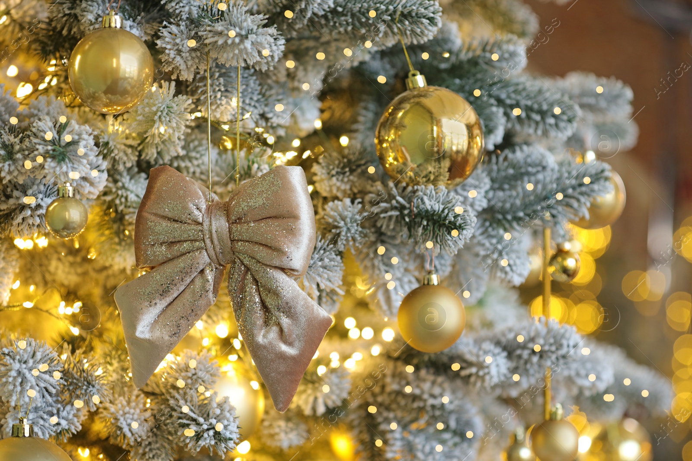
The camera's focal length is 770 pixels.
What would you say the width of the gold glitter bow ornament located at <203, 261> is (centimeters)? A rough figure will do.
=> I'd say 15 cm.
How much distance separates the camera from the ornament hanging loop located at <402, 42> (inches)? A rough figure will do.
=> Roughly 22 in from the viewpoint.
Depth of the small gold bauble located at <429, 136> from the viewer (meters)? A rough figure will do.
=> Maybe 0.54 m.
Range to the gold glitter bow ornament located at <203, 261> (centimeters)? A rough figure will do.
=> 49 cm.
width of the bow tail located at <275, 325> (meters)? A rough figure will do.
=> 0.05 m, roughly.
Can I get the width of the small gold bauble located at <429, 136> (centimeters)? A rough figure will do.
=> It measures about 7 cm.
